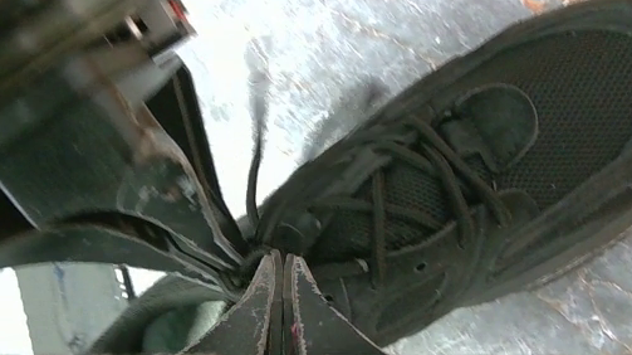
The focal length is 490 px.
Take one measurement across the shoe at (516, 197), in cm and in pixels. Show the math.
Actual span ≈ 9.3 cm
Edge pixels: (439, 68), (561, 272)
Span in pixels = sqrt((561 - 439)^2 + (272 - 68)^2) = 238 px
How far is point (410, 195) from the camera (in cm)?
16.0
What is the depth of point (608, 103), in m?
0.154
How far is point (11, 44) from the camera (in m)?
0.068
